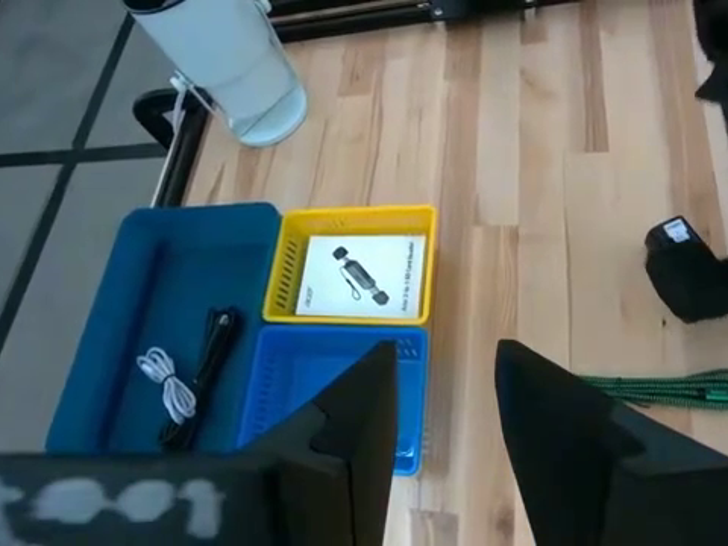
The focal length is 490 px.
Operator: Of the two, pixel (x=540, y=249) and pixel (x=533, y=493), which is closest to the camera? Answer in a sentence.
Robot: That's pixel (x=533, y=493).
Operator: Of the two, pixel (x=65, y=290) and pixel (x=263, y=155), which is closest to the camera? Answer in a sentence.
Robot: That's pixel (x=263, y=155).
Operator: Of the two, pixel (x=469, y=273) and pixel (x=188, y=291), which is closest to the camera? Answer in a sentence.
Robot: That's pixel (x=469, y=273).
